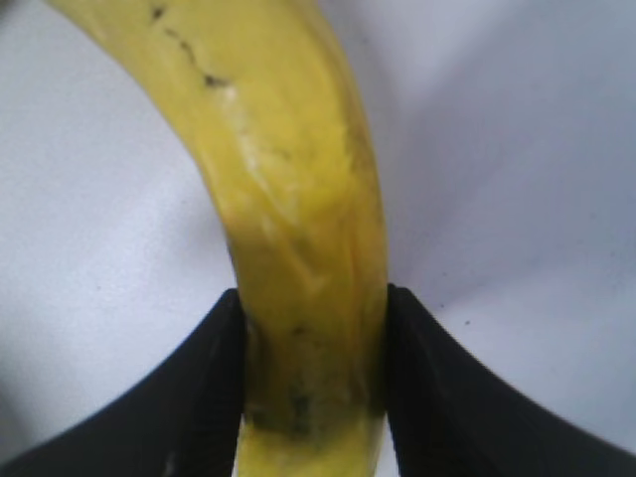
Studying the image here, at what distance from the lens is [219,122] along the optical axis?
8.3 centimetres

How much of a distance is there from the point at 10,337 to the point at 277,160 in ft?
0.36

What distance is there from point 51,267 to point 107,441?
88mm

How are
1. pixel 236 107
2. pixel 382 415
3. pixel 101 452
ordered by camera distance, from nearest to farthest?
pixel 101 452
pixel 236 107
pixel 382 415

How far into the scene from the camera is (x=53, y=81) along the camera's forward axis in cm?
12.1

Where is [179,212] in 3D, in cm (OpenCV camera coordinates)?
(-3.7, -0.2, 12.9)

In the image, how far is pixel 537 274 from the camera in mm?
129

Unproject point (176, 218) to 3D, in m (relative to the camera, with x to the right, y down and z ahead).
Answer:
(-0.038, -0.001, 0.129)

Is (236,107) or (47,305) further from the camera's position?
(47,305)

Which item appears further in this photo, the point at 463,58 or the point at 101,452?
the point at 463,58

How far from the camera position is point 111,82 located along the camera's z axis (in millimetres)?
120

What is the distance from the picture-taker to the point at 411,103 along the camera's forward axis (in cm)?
11.8

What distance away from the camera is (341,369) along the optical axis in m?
0.10

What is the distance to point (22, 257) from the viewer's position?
13.5 centimetres

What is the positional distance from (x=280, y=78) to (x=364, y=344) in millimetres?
53

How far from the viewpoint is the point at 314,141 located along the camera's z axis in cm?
8.3

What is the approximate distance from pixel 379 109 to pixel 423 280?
4.7 cm

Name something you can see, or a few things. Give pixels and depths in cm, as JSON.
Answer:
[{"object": "banana", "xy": [289, 179], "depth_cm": 8.4}]
